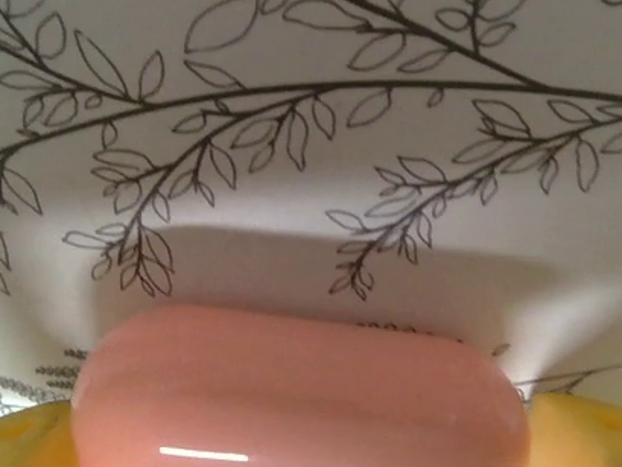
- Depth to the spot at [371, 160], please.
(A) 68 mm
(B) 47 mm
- A
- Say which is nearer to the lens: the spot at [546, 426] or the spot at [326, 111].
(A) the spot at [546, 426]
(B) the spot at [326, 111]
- B
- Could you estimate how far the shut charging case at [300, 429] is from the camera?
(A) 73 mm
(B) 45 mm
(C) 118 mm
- A
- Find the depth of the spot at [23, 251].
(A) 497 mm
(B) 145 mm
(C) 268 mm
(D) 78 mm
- D
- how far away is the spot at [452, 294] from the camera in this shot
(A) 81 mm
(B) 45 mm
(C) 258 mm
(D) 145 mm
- A
